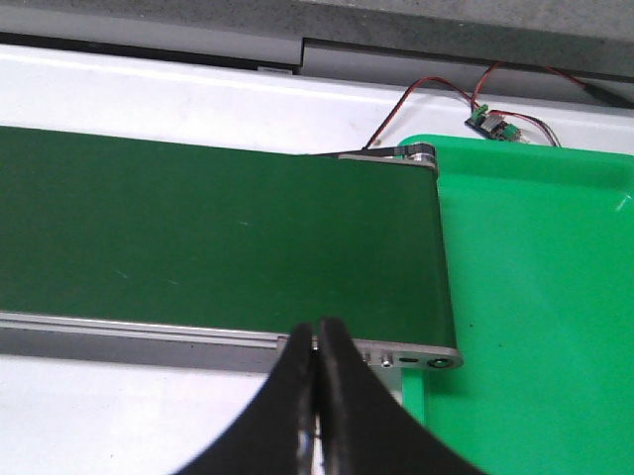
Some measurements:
depth reading for the spot at pixel <187, 351> - 32.8cm
the belt at pixel <198, 233> depth (from camera) - 32.6cm
the green tray at pixel <539, 287> observed depth - 40.0cm
line length the belt at pixel <198, 233> to the spot at pixel <371, 450> - 27.6cm
camera range to the spot at pixel <323, 217> - 34.3cm
the spot at pixel <80, 255> distance from lens - 30.8cm
the spot at pixel <344, 179> range from camera - 36.4cm
depth to the spot at pixel <389, 119> - 48.5cm
